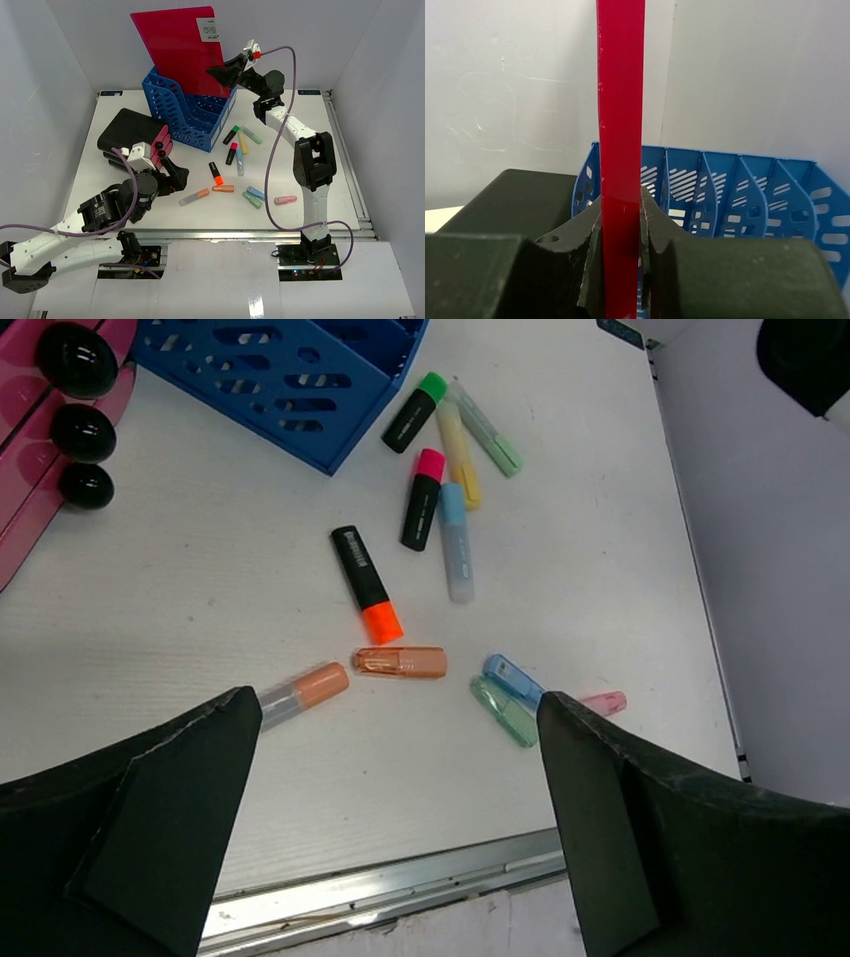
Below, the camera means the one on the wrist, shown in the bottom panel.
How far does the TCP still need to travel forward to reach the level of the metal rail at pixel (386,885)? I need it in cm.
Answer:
3 cm
